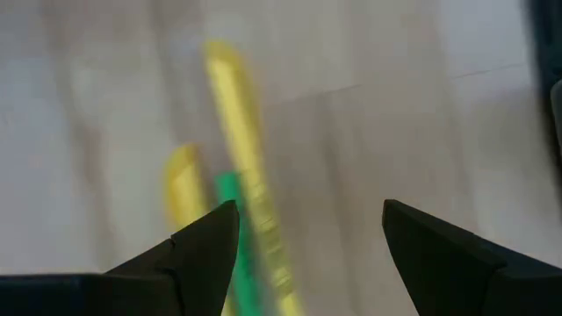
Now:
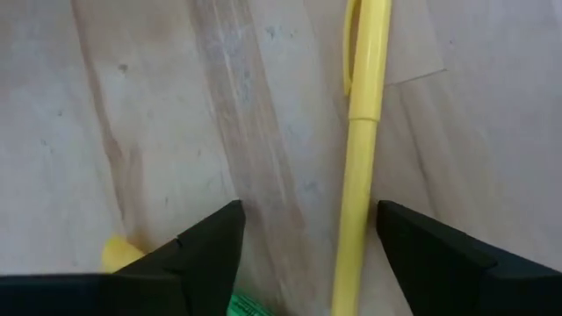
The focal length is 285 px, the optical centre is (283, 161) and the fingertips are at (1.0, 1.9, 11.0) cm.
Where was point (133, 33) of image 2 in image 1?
[98, 32]
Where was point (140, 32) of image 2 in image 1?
[104, 32]
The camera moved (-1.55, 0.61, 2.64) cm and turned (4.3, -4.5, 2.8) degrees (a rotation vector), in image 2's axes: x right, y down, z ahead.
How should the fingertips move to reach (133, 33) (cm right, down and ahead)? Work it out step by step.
Match in image 1: (98, 32)
Lens distortion: small
Without the rotation = (98, 32) rotated by (-4.3, 4.5, -2.8) degrees = (128, 70)
Shift in y = 70 - 33 = 37 px
Pixels from centre = 70 - 161 = -91 px
Depth = (focal length × move down - pixels from centre × move ahead) / shift = (285 × 0.61 - (-91) × 2.64) / 37 = (173.85 - (-240.24)) / 37 = 414.09 / 37 = 11.2 cm
Right of the camera = (x - centre x) × depth / focal length = (133 - 283) × 11.2 / 285 = -5.9 cm
Down from the camera = (y - centre y) × depth / focal length = (33 - 161) × 11.2 / 285 = -5.0 cm
From the fingertips = (right, down, depth) - fingertips = (-5.9, -5.0, 11.2) - (1.0, 1.9, 11.0) = (-6.9, -6.9, 0.2) cm
Would the fingertips close on that exact spot? no
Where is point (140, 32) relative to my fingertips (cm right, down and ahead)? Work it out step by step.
Match in image 1: (104, 32)
Lens distortion: small
Without the rotation = (104, 32) rotated by (-4.3, 4.5, -2.8) degrees = (133, 70)
Shift in y = 70 - 32 = 38 px
Pixels from centre = 70 - 161 = -91 px
Depth = (focal length × move down - pixels from centre × move ahead) / shift = (285 × 0.61 - (-91) × 2.64) / 38 = (173.85 - (-240.24)) / 38 = 414.09 / 38 = 10.9 cm
Right of the camera = (x - centre x) × depth / focal length = (140 - 283) × 10.9 / 285 = -5.5 cm
Down from the camera = (y - centre y) × depth / focal length = (32 - 161) × 10.9 / 285 = -4.9 cm
From the fingertips = (right, down, depth) - fingertips = (-5.5, -4.9, 10.9) - (1.0, 1.9, 11.0) = (-6.5, -6.8, -0.1) cm
Would the fingertips close on that exact spot? no
